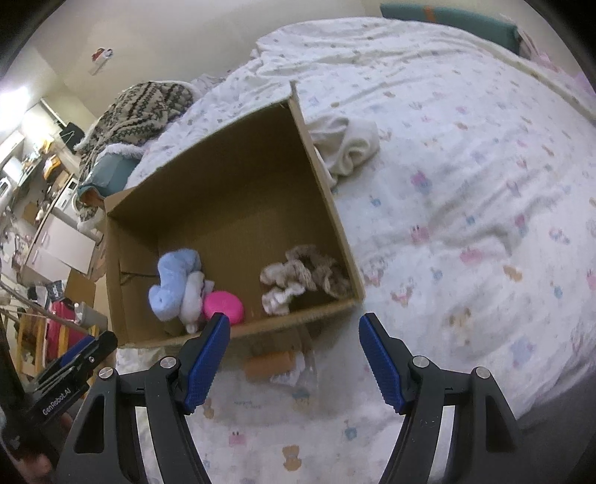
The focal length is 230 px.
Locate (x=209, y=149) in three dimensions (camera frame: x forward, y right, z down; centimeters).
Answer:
(20.2, -8.8, -11.1)

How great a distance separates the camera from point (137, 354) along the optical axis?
28.2 cm

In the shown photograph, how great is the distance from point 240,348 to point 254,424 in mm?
88

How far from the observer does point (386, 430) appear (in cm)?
13.6

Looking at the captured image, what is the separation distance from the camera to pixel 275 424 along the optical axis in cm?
18.0

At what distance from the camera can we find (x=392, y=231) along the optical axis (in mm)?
235

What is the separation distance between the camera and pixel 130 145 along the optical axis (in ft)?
1.733

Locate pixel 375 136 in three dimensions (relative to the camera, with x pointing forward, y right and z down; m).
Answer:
(0.259, 0.104, -0.162)

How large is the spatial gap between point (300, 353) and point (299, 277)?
0.070m

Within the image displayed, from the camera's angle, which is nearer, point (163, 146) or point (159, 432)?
point (159, 432)

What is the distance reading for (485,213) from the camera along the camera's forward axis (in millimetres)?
185

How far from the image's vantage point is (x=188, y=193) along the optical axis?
0.866 ft

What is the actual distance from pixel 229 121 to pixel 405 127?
21.21 inches

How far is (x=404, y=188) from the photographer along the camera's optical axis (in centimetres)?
24.5

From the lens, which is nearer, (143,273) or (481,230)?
(481,230)

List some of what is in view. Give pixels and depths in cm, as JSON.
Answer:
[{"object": "cream towel", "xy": [346, 145], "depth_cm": 25.1}]

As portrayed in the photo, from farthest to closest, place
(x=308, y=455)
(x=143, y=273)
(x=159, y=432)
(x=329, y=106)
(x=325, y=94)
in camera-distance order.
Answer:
(x=325, y=94)
(x=329, y=106)
(x=143, y=273)
(x=308, y=455)
(x=159, y=432)

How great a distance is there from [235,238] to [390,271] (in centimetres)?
18.5
